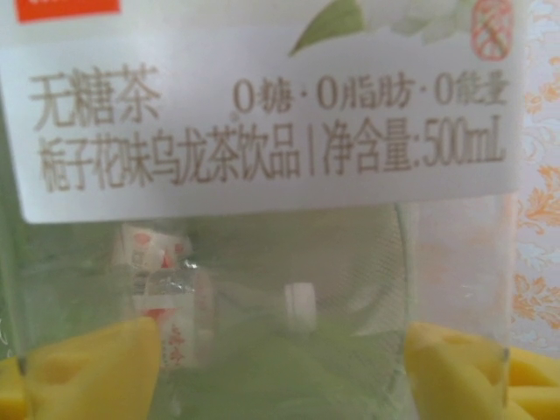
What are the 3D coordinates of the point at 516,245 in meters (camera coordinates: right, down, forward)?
(0.178, 0.029, 0.259)

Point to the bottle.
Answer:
(262, 105)

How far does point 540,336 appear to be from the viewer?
28.9cm

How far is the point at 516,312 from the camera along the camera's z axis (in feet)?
0.946

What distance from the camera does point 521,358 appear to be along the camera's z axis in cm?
7.0

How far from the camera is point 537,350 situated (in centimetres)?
29.7

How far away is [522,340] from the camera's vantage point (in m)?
0.300

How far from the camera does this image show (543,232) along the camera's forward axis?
0.244 meters

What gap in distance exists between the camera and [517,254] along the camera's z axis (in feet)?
0.859

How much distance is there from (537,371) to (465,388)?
0.056 feet

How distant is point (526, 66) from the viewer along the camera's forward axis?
0.202 metres

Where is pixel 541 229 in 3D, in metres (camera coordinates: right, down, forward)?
(0.186, 0.016, 0.244)

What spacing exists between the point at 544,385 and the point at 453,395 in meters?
0.016
